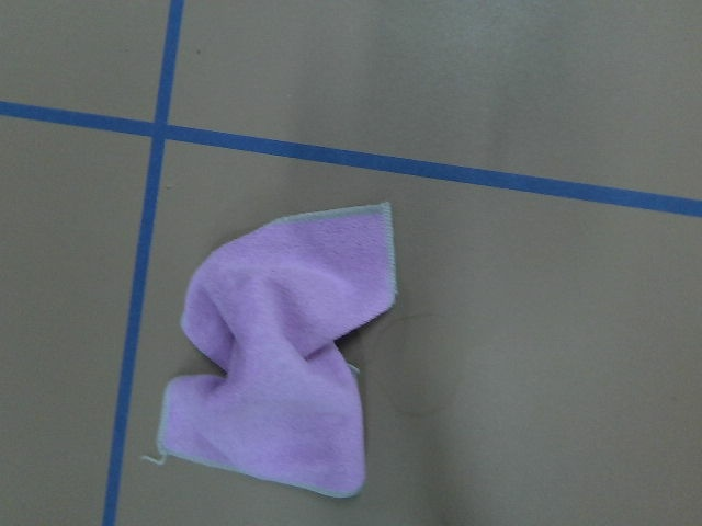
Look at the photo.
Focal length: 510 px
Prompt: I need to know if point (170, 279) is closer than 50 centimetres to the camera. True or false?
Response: true

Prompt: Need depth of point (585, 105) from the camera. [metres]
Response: 0.311 metres.

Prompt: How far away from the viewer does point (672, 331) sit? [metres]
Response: It's 0.311 metres away.

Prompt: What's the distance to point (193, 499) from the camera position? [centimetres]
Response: 36.5 centimetres from the camera.

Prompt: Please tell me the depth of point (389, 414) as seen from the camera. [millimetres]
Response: Looks like 341 millimetres.

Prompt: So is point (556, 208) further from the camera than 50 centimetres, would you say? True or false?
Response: false

